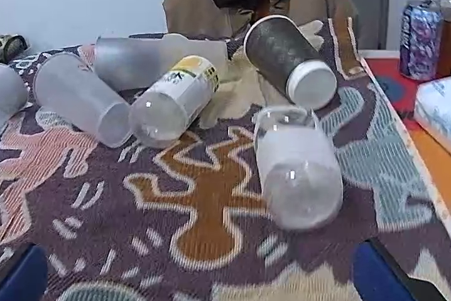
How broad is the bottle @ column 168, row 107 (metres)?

0.060 metres

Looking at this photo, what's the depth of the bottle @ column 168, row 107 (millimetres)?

417 millimetres

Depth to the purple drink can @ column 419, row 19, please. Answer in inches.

18.2 inches

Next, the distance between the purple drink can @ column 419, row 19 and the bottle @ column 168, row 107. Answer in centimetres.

37.1 centimetres

